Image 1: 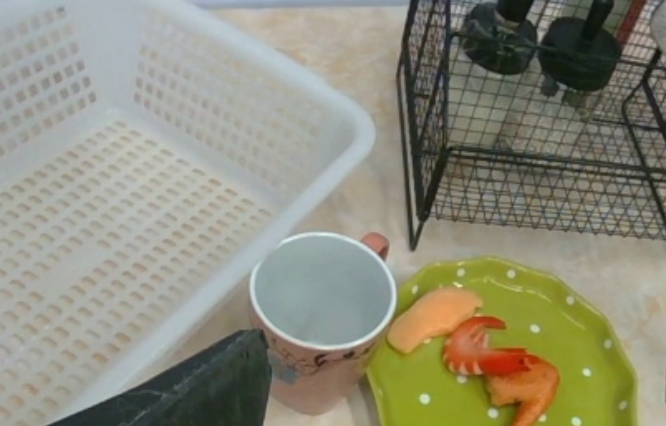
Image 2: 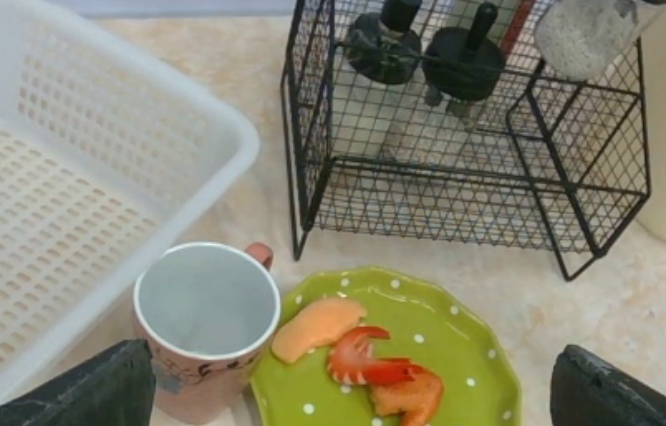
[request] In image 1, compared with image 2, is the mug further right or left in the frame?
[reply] right
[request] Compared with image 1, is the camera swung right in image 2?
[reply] yes
